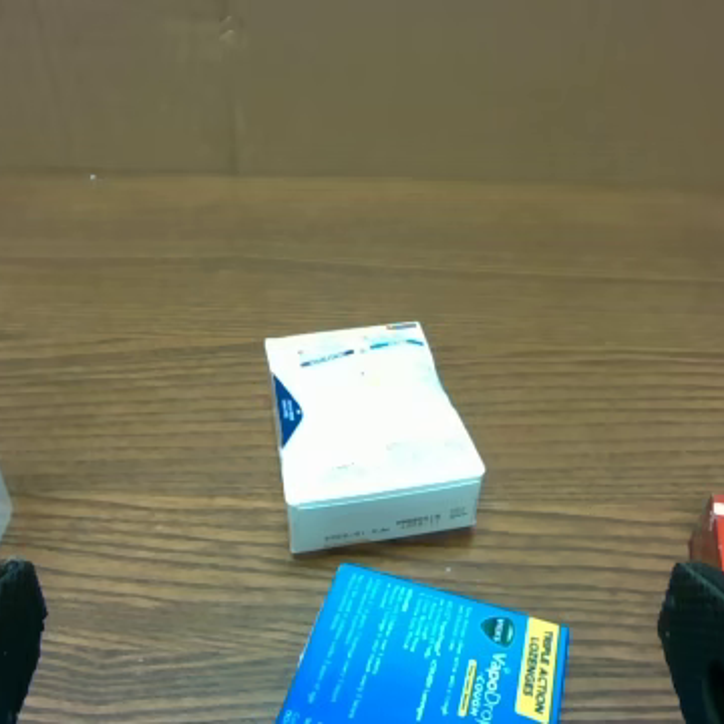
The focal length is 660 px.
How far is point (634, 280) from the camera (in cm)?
45.3
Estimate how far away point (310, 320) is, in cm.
40.7
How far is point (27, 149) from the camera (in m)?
0.575
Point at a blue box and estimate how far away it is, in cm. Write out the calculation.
Position in the image: (425, 656)
Endpoints: (306, 644), (566, 644)
Size in the image = 566 − 306 = 260 px
Real size ≈ 8.5 cm
Distance from the camera = focal length × real size / size in the image = 660 × 8.5 / 260 = 21.6 cm
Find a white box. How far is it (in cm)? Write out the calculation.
Position in the image: (381, 463)
Endpoints: (278, 446), (462, 423)
Size in the image = √((462 − 278)² + (446 − 423)²) = 185 px
Real size ≈ 7.7 cm
Distance from the camera = focal length × real size / size in the image = 660 × 7.7 / 185 = 27.5 cm
